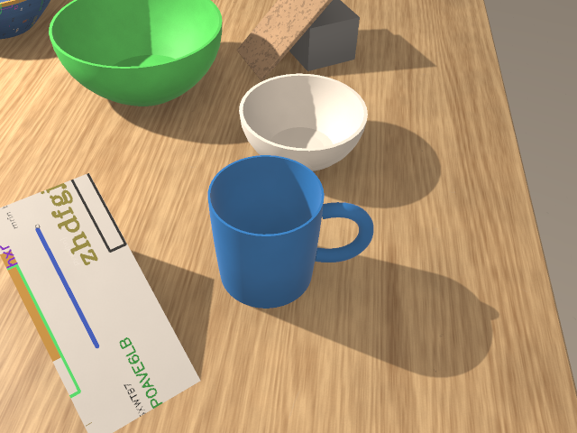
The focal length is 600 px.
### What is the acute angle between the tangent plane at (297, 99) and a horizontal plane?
63°

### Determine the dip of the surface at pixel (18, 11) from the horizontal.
60°

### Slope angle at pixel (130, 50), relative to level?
42°

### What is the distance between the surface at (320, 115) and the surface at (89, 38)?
244 mm

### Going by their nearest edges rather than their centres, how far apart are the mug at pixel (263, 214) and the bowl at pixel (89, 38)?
149 mm

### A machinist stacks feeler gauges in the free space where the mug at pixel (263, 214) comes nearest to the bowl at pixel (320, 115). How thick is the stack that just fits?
48 mm

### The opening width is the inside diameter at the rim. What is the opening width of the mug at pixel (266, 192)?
70 mm

